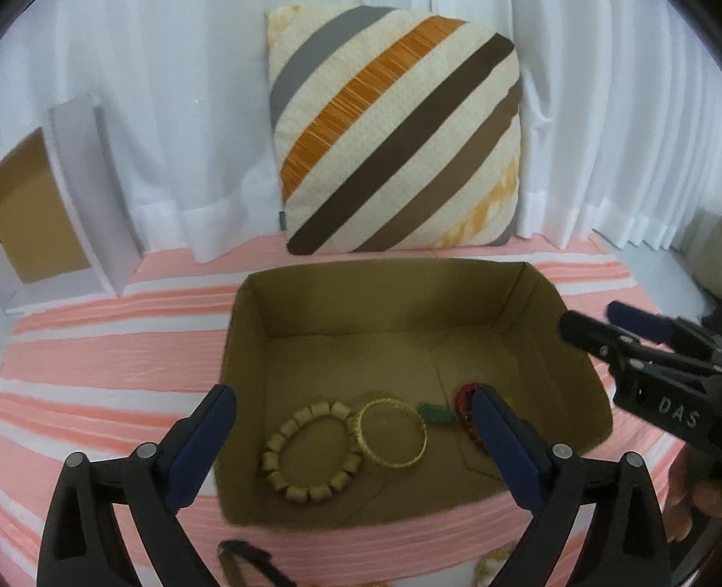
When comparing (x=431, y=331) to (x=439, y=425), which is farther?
(x=431, y=331)

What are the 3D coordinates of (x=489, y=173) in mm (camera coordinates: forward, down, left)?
(373, -175, -186)

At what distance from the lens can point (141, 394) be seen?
0.781 ft

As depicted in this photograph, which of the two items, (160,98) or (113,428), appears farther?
(160,98)

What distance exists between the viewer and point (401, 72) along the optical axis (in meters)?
0.290

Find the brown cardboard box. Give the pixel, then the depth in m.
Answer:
(575, 366), 0.205 m

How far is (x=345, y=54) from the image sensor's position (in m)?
0.273

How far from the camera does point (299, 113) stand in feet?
1.019

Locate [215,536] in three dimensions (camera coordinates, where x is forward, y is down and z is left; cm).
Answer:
(15.2, 19.3, 11.5)

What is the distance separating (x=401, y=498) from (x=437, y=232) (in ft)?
1.132

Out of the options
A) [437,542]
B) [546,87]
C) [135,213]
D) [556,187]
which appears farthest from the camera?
[556,187]

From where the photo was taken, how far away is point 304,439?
0.733 feet

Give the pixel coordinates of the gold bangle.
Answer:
(392, 438)

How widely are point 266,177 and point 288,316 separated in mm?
238

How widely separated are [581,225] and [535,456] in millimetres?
648

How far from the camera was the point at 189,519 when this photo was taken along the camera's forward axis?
0.518 feet

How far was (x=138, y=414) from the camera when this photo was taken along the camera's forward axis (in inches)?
8.69

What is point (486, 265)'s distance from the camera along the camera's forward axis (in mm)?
269

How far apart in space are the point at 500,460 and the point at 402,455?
6.45 inches
